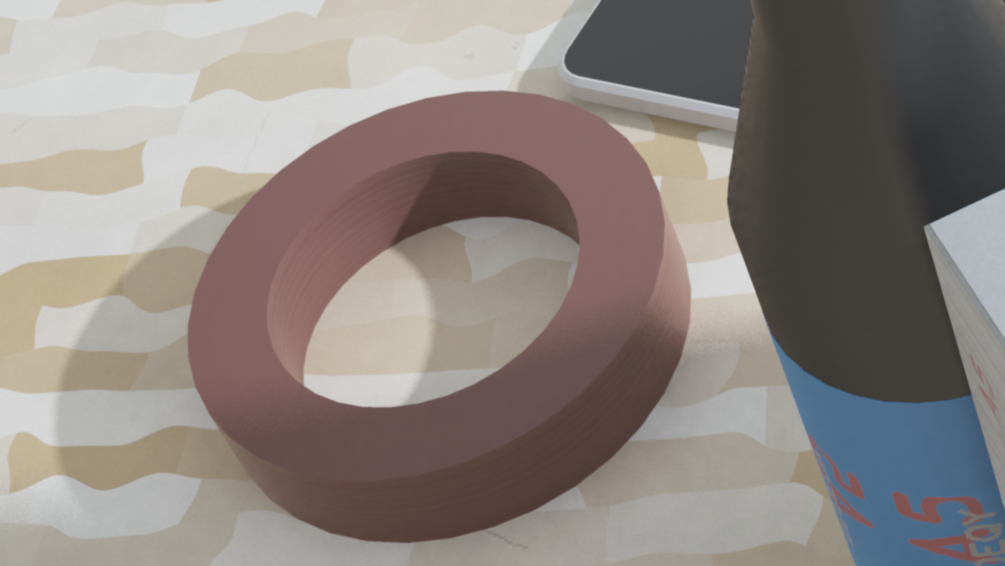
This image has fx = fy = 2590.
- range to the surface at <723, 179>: 0.620 meters
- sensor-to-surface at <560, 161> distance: 0.606 meters
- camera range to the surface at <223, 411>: 0.588 meters
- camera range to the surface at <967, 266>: 0.367 meters
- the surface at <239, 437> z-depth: 0.581 meters
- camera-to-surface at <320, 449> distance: 0.571 meters
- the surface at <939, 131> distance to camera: 0.383 meters
